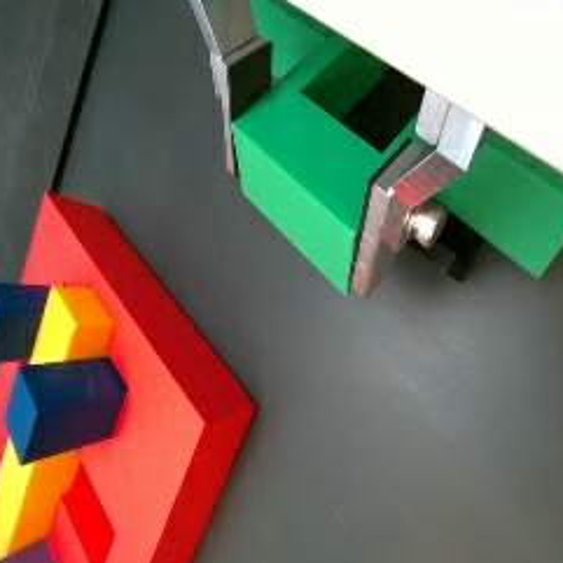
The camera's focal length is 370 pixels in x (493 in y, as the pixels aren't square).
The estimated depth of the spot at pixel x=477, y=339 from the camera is 7.2 inches.
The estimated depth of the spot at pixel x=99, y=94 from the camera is 14.8 inches.
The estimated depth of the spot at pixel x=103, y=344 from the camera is 10.0 inches.
